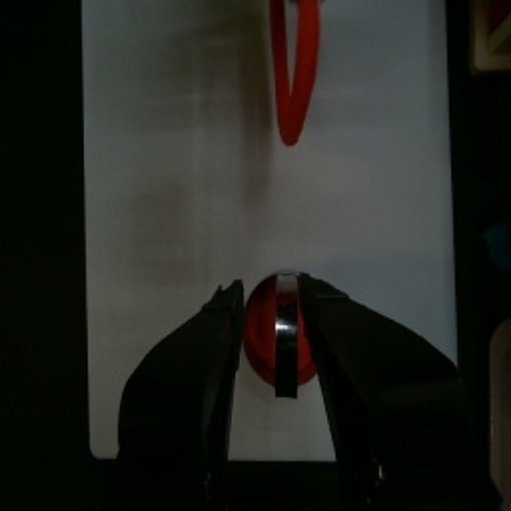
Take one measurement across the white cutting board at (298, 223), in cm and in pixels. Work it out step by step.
True size ≈ 25.9 cm
Edges: (86, 228), (451, 221)
Apparent size = √((451 - 86)² + (228 - 221)²) = 365 px
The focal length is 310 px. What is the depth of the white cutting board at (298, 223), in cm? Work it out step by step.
Depth = focal length · true size / apparent size = 310 · 25.9 / 365 = 22.0 cm
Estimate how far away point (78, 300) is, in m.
0.233
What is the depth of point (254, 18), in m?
0.219
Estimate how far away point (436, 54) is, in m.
0.211
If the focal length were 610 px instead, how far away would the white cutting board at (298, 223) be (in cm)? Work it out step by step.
Depth = focal length · true size / apparent size = 610 · 25.9 / 365 = 43.3 cm
